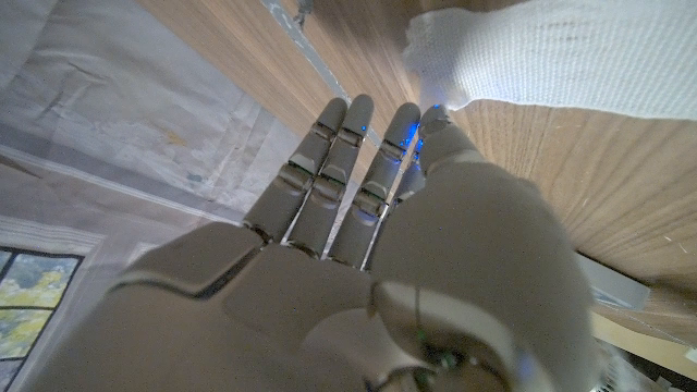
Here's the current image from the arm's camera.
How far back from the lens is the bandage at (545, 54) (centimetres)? 9.4 cm
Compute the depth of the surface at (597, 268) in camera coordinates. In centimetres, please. 26.8 cm
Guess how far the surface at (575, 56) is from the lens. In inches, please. 3.5 in
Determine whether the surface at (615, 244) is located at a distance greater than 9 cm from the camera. Yes
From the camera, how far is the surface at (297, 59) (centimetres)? 20.5 cm
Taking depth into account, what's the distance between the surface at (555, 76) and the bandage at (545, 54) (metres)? 0.012 m
